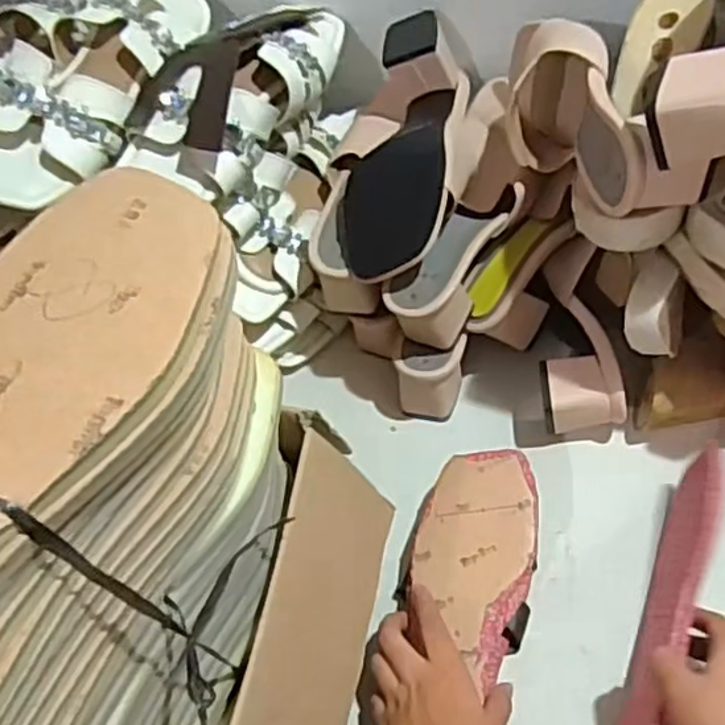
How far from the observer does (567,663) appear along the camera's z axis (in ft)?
1.753

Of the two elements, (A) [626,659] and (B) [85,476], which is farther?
(A) [626,659]

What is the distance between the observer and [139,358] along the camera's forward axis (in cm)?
28.2

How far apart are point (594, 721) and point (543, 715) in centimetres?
3.7

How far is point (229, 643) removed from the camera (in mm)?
419

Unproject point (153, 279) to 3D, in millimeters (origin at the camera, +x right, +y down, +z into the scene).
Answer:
(-74, -29, 301)

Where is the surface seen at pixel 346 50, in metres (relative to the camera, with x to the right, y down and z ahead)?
(-0.010, -0.266, 0.721)

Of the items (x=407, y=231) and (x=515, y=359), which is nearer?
(x=407, y=231)

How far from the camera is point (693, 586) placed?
48.6 centimetres

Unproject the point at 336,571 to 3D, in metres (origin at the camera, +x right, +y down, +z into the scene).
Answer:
(-0.016, 0.126, 0.465)

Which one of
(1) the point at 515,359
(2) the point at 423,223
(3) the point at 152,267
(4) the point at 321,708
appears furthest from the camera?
(1) the point at 515,359

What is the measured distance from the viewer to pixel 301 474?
45.3cm

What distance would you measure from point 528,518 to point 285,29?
43.3cm

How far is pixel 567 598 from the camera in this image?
56.1 centimetres

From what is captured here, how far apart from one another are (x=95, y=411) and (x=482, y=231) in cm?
41.3

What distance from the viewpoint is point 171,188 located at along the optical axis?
32.6 cm

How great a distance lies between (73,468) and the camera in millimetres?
264

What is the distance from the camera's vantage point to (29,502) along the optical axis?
25.9 cm

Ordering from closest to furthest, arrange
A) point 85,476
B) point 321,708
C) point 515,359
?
1. point 85,476
2. point 321,708
3. point 515,359

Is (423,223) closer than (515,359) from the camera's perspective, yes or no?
Yes

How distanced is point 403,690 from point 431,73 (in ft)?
1.570

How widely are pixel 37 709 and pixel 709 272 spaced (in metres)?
0.460

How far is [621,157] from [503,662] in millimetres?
350
